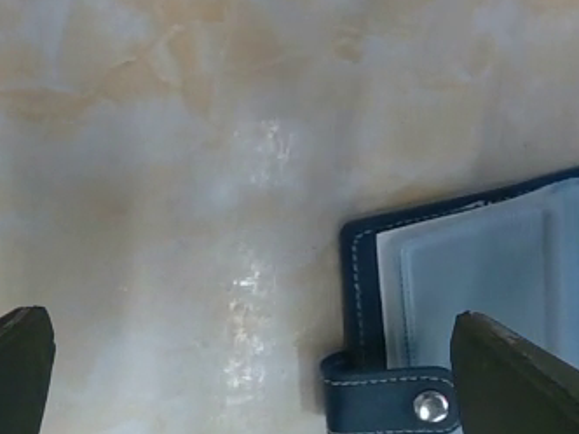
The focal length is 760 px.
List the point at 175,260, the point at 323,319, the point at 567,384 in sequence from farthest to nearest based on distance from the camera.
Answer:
the point at 323,319
the point at 175,260
the point at 567,384

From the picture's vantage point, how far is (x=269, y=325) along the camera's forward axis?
215 millimetres

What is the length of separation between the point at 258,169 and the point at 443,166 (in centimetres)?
5.8

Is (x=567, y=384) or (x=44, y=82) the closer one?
(x=567, y=384)

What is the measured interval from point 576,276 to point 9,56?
0.184 metres

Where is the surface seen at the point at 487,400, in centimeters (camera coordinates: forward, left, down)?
(12.7, -3.3, 3.1)

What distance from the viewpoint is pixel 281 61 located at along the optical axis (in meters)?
0.200

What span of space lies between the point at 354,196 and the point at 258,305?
41 millimetres

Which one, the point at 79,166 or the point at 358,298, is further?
the point at 358,298

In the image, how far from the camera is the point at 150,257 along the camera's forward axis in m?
0.197

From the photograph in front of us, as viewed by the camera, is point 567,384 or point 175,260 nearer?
point 567,384

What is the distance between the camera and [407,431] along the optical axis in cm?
21.1

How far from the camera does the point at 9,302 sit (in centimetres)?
18.5

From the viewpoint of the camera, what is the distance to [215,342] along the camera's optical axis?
21.0 centimetres

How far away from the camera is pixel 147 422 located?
207 millimetres

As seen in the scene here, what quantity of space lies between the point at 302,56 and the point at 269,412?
0.337 ft

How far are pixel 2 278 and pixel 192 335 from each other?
53 mm

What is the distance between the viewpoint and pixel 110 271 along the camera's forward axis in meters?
0.194

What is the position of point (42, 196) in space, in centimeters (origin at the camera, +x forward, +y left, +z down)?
(18.3, 6.1, -0.5)

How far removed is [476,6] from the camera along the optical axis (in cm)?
21.9

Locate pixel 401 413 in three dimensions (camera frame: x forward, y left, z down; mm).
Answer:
(211, -31, 55)

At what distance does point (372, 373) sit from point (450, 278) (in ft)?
0.129

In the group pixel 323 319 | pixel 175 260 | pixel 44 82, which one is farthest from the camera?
pixel 323 319
